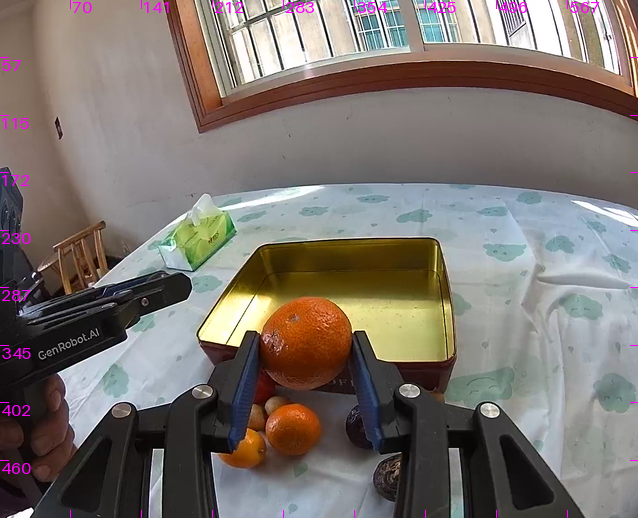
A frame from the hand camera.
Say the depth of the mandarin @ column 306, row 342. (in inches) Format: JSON {"value_in": 4.0}
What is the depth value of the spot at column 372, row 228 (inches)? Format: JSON {"value_in": 17.9}
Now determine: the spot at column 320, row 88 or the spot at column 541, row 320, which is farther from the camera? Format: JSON {"value": "spot at column 320, row 88"}
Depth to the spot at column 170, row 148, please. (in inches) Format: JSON {"value_in": 39.0}
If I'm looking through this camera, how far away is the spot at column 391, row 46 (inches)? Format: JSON {"value_in": 26.1}
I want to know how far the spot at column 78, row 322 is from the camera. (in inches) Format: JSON {"value_in": 3.3}
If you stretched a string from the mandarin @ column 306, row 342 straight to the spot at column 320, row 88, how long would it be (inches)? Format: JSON {"value_in": 28.5}
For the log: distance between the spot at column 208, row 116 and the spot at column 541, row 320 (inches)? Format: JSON {"value_in": 40.5}
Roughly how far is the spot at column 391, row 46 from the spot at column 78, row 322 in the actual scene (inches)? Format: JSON {"value_in": 37.8}
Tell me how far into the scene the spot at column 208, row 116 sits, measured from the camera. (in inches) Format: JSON {"value_in": 32.5}
